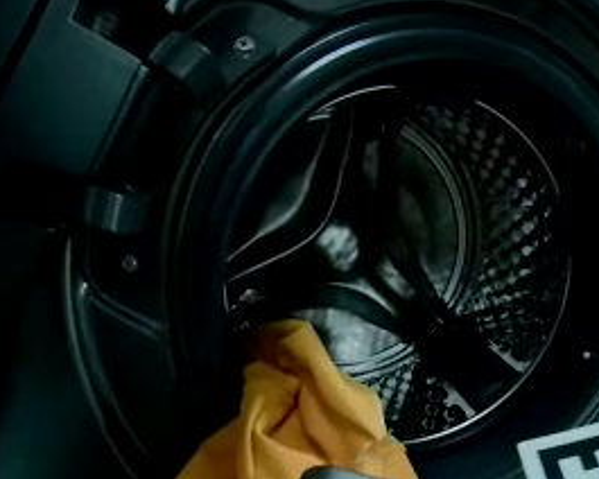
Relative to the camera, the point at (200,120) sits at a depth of 0.195 metres.
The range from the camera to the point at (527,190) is 0.463 metres.
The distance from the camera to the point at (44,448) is 0.196 metres.
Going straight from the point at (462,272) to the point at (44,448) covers 0.718 metres.
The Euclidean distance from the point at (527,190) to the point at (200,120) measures 0.459 metres.
